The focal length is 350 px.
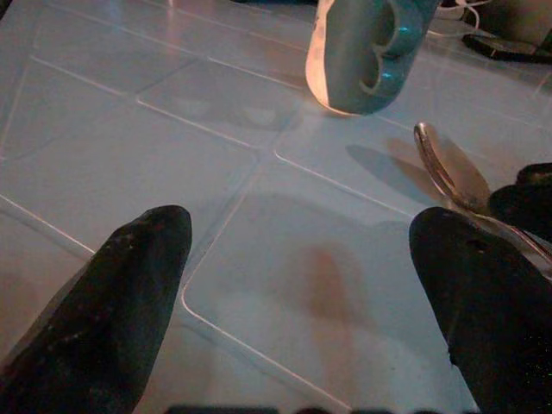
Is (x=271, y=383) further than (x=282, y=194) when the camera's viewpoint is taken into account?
No

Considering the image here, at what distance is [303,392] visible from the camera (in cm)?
10.3

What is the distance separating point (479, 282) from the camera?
0.228 feet

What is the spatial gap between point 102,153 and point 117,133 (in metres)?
0.020

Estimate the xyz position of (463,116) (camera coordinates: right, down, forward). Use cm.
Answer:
(15.0, -7.4, 28.3)

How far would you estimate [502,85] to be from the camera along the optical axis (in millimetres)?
374

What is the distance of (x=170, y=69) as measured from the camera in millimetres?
257

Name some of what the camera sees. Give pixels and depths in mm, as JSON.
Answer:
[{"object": "spoon", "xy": [443, 168], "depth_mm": 189}, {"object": "mug", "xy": [367, 53], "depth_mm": 206}]

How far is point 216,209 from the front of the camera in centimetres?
15.3

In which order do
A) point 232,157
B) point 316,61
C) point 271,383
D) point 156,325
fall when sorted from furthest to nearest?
point 316,61 → point 232,157 → point 271,383 → point 156,325

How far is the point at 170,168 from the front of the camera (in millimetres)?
170

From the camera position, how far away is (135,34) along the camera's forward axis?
0.993 ft

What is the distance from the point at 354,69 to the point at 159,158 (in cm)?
12.8

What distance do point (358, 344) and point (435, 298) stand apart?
39 millimetres

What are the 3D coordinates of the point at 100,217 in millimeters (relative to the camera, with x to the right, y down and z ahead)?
(-72, 4, 139)

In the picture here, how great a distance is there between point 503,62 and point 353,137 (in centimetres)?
37.3

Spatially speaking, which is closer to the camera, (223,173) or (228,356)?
(228,356)

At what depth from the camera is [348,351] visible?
114 millimetres
